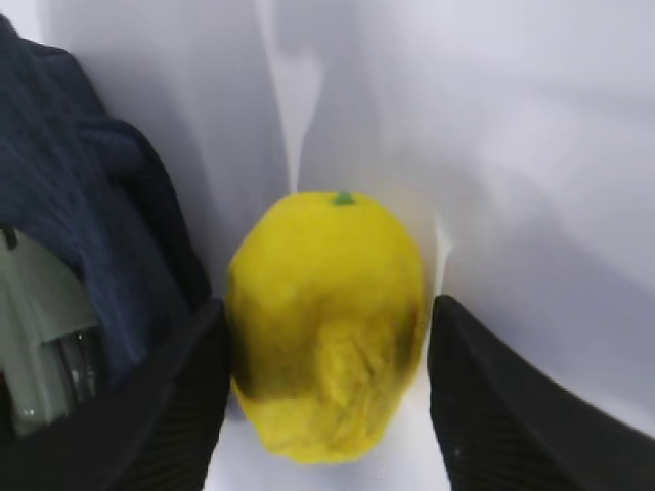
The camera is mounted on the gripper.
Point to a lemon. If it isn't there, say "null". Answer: (325, 325)
